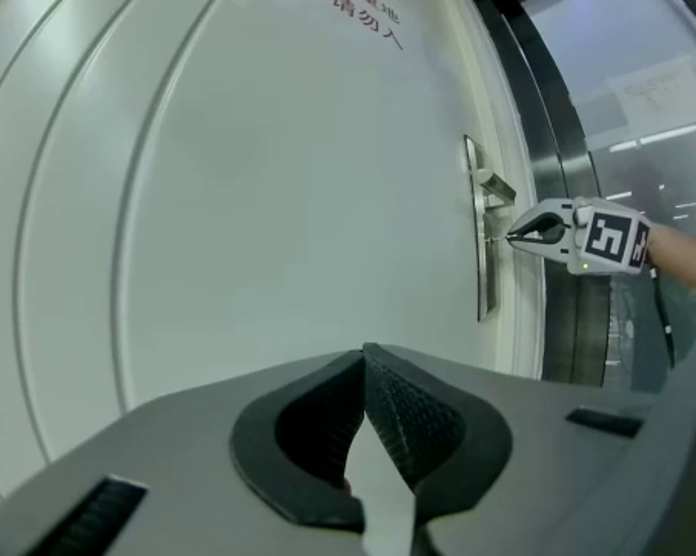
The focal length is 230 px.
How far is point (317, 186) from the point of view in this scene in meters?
0.19

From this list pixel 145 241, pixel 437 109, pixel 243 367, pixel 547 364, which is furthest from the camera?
pixel 547 364

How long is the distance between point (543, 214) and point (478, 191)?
0.387 feet

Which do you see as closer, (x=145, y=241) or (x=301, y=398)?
(x=301, y=398)

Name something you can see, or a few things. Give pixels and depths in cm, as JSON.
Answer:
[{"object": "plate", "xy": [484, 269], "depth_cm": 35.9}]

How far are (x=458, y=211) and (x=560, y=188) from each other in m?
0.57

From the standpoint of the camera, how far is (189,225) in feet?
0.45

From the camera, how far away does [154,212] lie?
0.405 feet

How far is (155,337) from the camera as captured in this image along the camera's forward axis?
0.421ft

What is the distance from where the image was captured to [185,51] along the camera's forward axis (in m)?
0.11

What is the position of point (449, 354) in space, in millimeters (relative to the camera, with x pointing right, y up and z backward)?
(138, -109, -305)

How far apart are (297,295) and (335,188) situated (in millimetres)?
102

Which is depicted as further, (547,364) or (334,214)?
(547,364)

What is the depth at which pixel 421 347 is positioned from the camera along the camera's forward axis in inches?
10.65

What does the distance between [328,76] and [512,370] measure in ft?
1.84

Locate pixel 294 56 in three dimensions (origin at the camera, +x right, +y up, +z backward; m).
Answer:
(-0.058, 0.219, -0.165)

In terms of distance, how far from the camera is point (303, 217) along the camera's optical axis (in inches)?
7.26

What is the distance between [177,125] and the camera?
123mm
